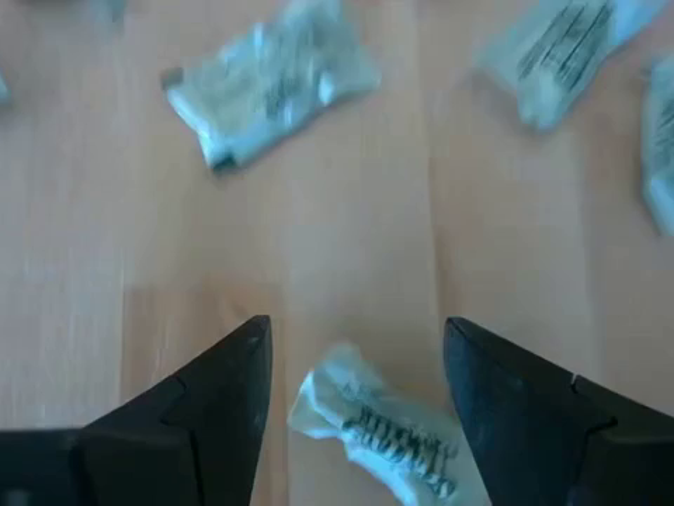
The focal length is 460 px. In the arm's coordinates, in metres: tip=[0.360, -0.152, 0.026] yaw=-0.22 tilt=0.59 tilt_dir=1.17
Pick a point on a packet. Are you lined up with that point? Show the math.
Packet: at (403, 440)
Spot straight below the gripper: (349, 339)
Error right in the image ≈ 0.012 m
Error up in the image ≈ -0.025 m
Image right, in the arm's axes = (cos(yaw), sin(yaw)) = (cos(-0.22), sin(-0.22)) = (0.976, -0.218)
Image up, in the arm's axes = (-sin(yaw), cos(yaw)) = (0.218, 0.976)
Move = error right × image right + error up × image up = 0.012 × (0.976, -0.218) + (-0.025) × (0.218, 0.976) = (0.006, -0.027) m
Target = tip + move = (0.360, -0.152) + (0.006, -0.027) = (0.366, -0.179) m
Distance to move = √(0.006² + (-0.027)²) = 0.028 m
Lined up (within 0.02 m)? 0.028 ≥ 0.02, so no
